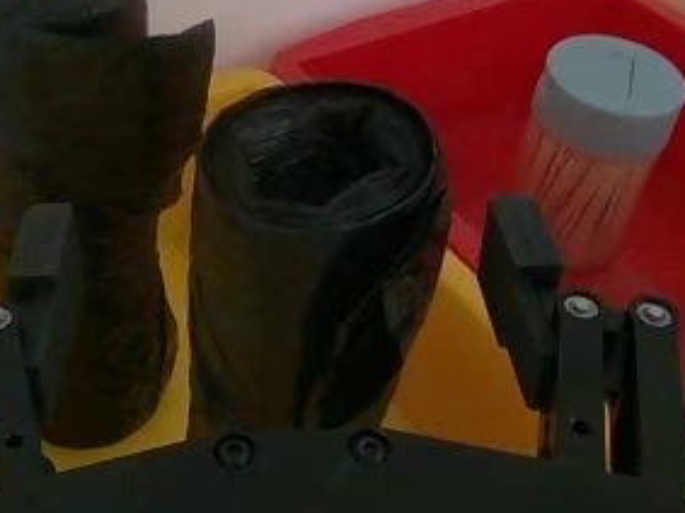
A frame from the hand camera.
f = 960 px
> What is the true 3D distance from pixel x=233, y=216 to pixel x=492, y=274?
about 4.8 cm
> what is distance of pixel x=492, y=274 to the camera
about 17.4 cm
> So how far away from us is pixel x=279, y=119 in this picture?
about 17.7 cm
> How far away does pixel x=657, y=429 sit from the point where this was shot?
about 14.4 cm
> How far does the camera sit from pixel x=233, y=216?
about 15.8 cm
